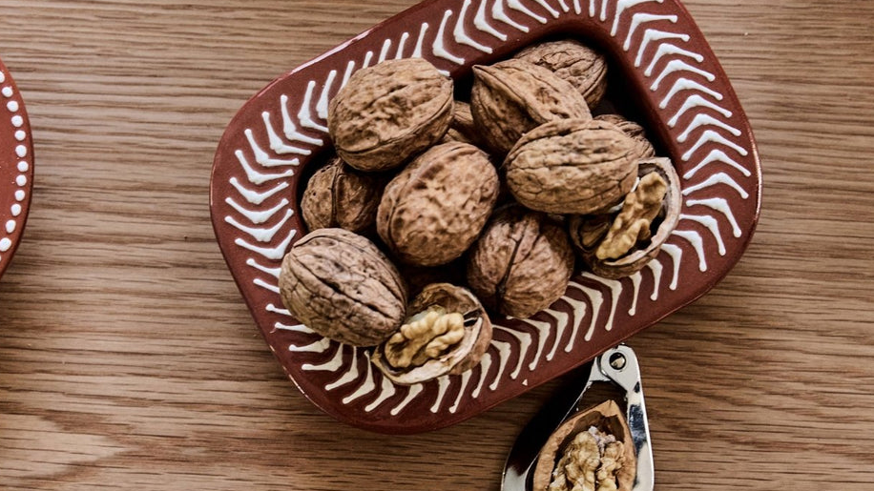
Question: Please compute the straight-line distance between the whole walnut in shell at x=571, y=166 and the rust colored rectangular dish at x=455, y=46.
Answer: 60 mm.

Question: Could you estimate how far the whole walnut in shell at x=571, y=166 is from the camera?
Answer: 365 mm.

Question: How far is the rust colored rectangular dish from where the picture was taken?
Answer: 397 mm.

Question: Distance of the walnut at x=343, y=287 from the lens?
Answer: 369 mm.

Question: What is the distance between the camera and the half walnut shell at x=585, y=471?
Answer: 410 mm.

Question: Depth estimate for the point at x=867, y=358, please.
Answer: 425 mm.

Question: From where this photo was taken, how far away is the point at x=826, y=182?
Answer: 425 mm.

